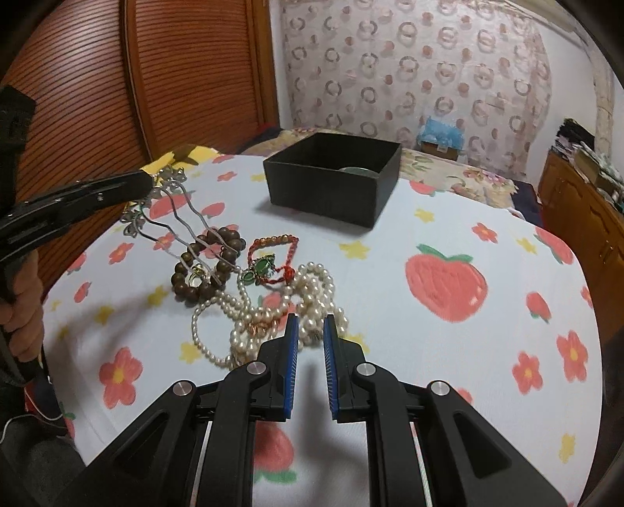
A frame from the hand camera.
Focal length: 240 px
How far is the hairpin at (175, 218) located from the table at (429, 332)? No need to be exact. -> ~32 centimeters
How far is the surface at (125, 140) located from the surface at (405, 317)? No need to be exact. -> ~102 centimeters
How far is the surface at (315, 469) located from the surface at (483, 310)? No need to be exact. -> ~17 centimeters
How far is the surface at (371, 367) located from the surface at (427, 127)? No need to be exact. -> ~209 centimeters
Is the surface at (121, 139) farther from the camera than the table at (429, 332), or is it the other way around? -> the surface at (121, 139)
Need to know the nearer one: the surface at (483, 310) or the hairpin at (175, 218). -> the surface at (483, 310)
